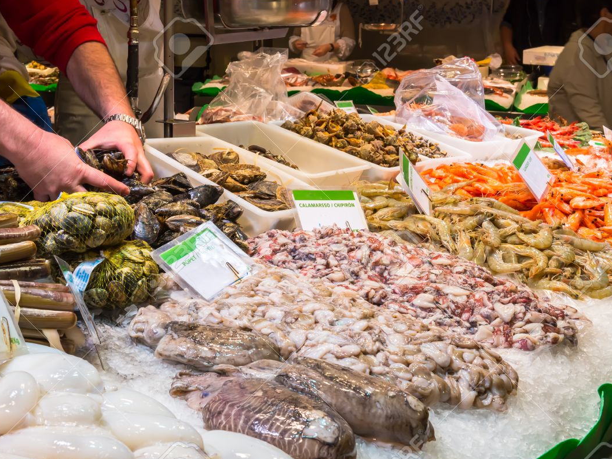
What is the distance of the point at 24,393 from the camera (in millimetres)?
1070

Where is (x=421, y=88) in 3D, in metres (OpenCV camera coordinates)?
(0.84, -1.02, 4.76)

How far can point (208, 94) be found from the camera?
7.17 metres

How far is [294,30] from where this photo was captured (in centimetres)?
988

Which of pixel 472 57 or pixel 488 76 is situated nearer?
pixel 488 76

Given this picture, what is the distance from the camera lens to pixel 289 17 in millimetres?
2735

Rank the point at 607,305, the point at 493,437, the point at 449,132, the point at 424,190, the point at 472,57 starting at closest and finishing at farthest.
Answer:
the point at 493,437
the point at 607,305
the point at 424,190
the point at 449,132
the point at 472,57

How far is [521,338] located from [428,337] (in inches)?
13.0

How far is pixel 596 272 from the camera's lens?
2350 millimetres

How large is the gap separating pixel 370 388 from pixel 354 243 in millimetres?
898

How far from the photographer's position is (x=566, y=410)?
166cm

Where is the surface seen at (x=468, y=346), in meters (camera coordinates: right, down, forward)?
(0.41, 0.30, 1.67)

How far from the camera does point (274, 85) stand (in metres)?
4.49

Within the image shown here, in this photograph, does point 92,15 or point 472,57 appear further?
point 472,57

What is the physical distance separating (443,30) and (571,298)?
8.39 metres

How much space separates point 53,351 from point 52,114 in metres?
5.43

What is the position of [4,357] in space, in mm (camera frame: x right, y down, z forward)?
(-576, 246, 1226)

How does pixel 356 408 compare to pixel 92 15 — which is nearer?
pixel 356 408

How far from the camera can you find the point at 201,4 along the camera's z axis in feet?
9.17

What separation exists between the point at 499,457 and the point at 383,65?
8.98 m

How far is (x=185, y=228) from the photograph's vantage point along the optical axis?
2.09m

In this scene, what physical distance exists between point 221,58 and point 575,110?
17.6 ft

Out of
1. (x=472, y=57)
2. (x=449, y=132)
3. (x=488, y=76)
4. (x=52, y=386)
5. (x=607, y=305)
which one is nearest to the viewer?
(x=52, y=386)
